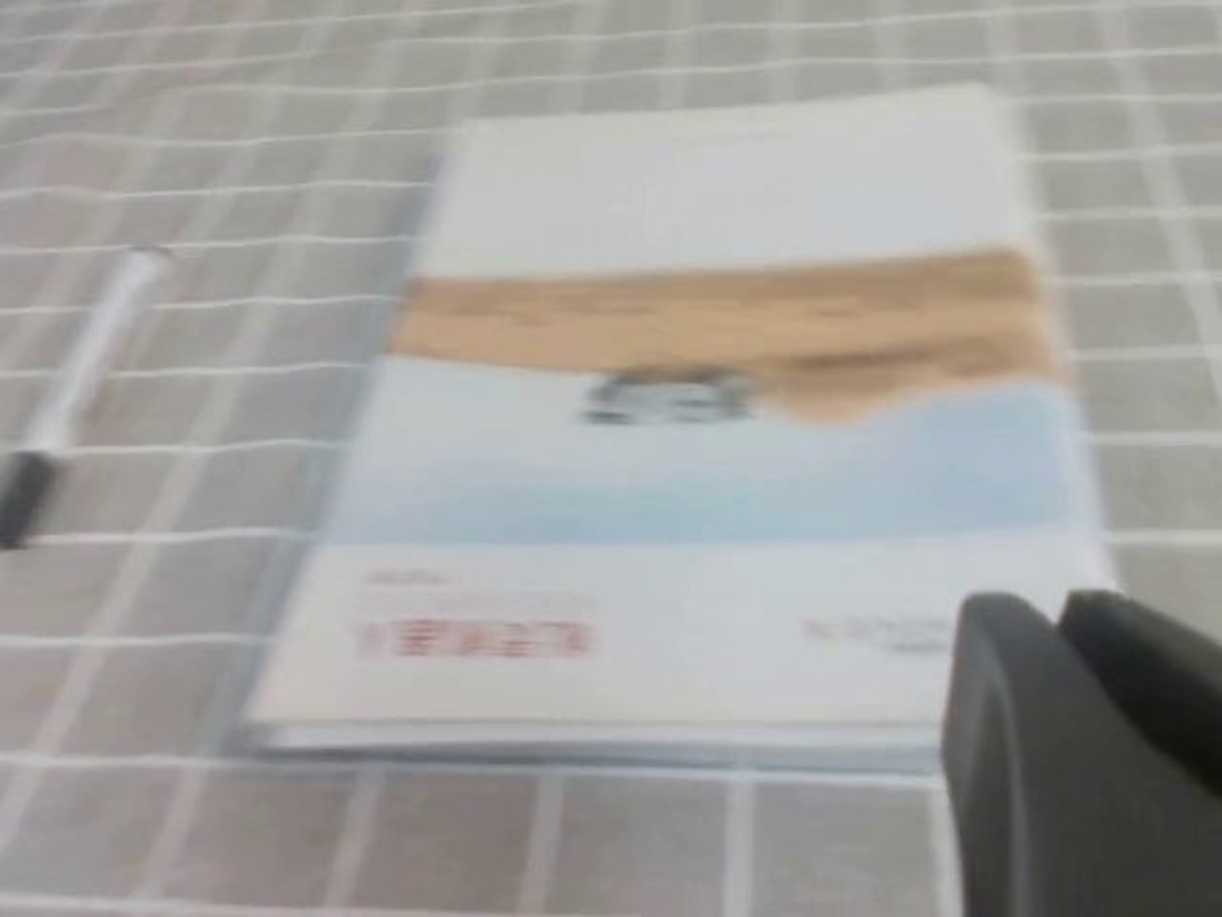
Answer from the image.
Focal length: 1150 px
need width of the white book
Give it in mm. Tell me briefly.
Roughly 216 mm.
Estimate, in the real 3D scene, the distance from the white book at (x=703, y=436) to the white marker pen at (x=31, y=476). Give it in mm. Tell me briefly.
Estimated: 228 mm.
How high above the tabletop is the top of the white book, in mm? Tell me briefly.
Its top is 18 mm up.
